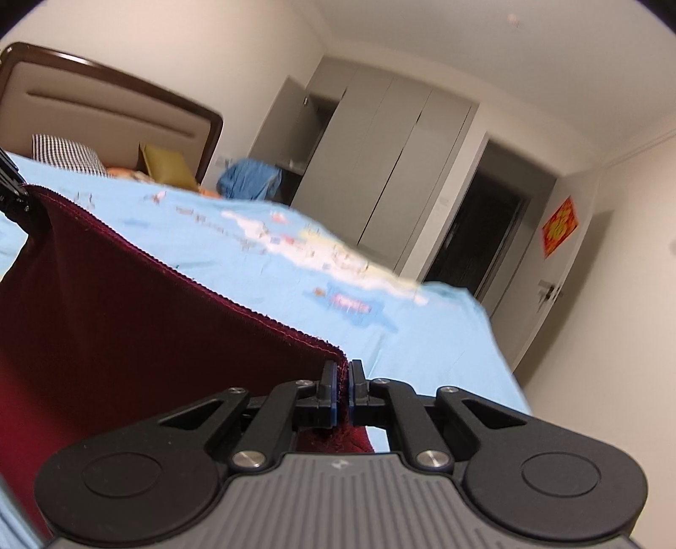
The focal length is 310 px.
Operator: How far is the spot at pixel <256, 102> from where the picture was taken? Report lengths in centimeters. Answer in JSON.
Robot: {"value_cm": 248.9}
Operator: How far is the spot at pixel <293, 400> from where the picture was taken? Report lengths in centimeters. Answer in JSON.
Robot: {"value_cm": 8.6}
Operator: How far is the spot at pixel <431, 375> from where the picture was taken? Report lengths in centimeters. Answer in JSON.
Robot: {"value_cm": 64.9}
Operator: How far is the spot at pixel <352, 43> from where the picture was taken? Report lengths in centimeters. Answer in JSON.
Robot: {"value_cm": 270.1}
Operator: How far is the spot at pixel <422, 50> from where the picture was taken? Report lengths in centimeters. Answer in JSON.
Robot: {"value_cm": 235.4}
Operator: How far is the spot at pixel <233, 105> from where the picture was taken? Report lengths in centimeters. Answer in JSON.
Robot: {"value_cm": 227.8}
